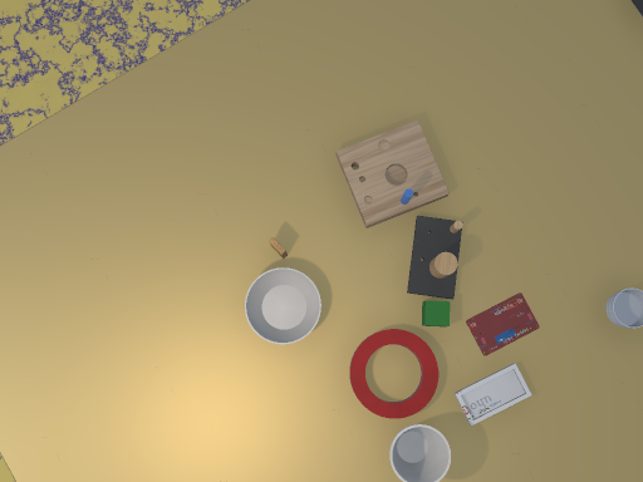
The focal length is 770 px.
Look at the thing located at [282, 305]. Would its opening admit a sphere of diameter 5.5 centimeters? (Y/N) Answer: Y
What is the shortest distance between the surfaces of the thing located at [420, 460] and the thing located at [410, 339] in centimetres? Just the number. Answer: 1.3
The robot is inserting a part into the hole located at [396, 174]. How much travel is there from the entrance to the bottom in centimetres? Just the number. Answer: 1.3
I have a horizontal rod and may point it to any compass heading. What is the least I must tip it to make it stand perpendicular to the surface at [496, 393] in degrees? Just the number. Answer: 90
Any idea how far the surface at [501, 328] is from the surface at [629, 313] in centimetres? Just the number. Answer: 17.4
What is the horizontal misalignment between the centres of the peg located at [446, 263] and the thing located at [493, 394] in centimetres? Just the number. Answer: 18.0
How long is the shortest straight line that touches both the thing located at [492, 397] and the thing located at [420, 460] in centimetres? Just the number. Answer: 5.4
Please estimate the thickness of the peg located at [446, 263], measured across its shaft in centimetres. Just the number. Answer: 3.0
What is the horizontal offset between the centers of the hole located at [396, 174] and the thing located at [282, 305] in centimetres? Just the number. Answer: 23.4
